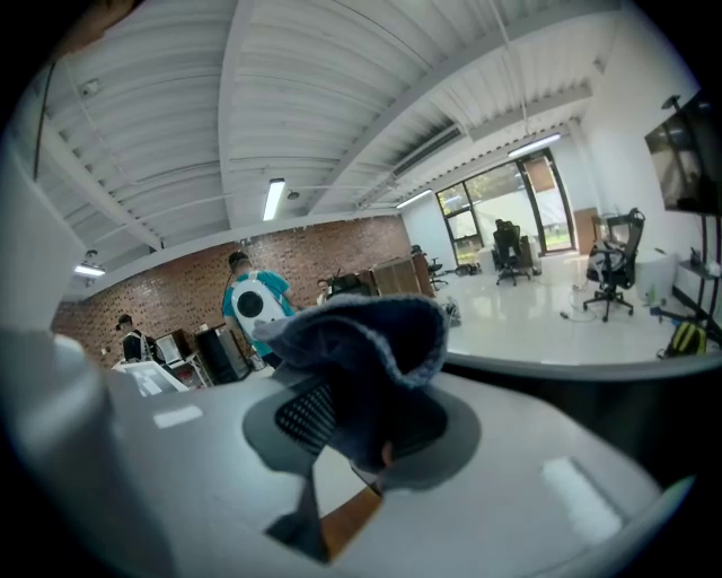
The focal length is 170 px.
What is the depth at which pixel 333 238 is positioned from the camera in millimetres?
3997

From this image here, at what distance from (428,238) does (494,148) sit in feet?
10.31

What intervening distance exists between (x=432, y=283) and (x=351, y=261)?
2127mm

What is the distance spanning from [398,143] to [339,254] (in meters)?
2.62

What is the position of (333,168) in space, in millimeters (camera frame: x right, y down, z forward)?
(-498, -1891, 2497)

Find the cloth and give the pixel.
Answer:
(361,350)

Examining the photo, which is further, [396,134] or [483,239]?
[483,239]

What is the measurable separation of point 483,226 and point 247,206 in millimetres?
5569

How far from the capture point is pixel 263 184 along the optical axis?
2.18m

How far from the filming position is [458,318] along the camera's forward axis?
6.582ft

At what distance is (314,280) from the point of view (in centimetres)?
367.6

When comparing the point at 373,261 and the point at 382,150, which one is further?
the point at 373,261

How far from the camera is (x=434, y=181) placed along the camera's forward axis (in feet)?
13.85

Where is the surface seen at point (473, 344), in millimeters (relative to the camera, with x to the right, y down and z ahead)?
(1196, 680, 1601)

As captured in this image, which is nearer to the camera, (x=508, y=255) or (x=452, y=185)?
(x=508, y=255)

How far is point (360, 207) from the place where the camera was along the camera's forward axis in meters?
4.19

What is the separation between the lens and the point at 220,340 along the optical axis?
7.677 ft

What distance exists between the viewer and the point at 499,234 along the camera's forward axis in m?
2.42
